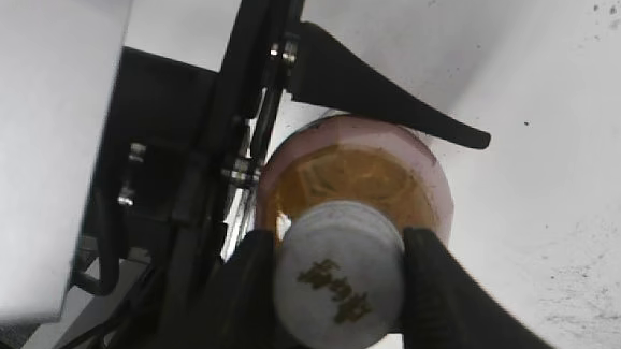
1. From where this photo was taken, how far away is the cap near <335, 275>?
11.2 cm
